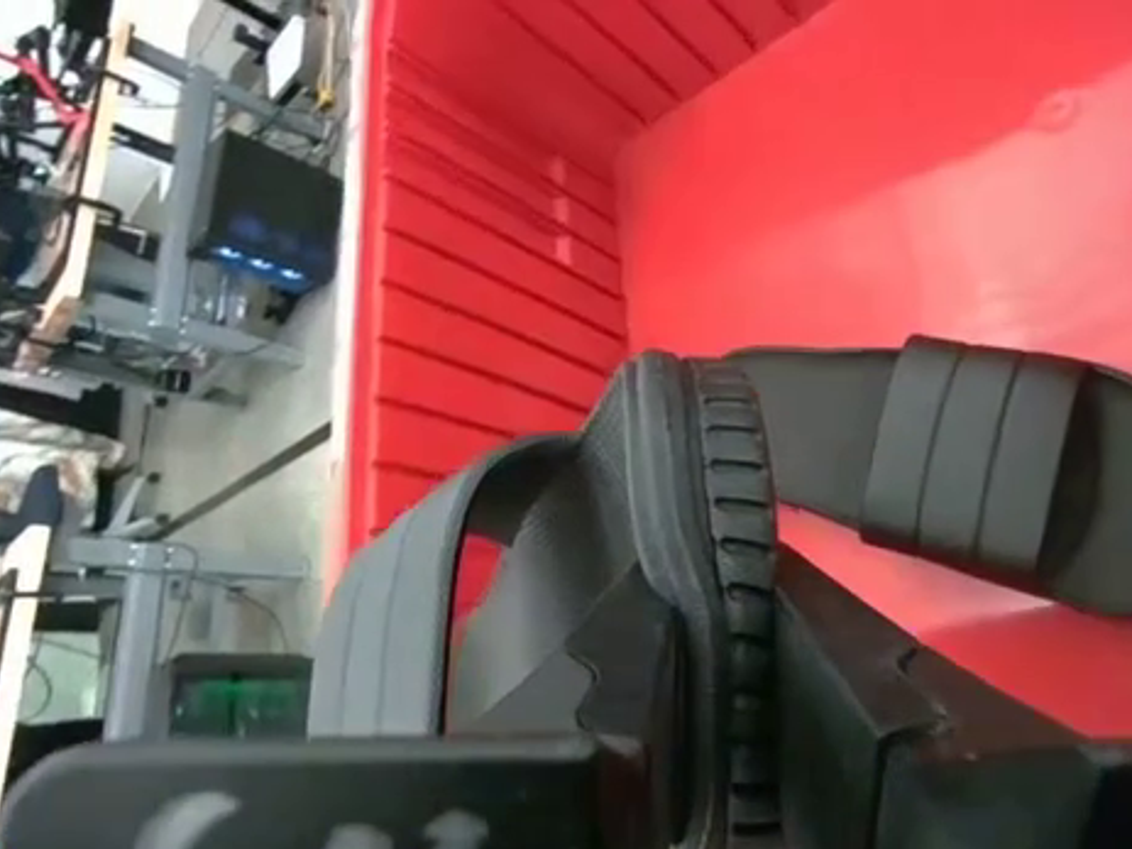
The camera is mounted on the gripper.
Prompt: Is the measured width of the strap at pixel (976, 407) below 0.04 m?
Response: No

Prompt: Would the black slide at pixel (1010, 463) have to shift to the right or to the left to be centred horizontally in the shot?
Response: Left

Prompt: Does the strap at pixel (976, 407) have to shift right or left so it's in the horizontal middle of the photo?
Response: Left

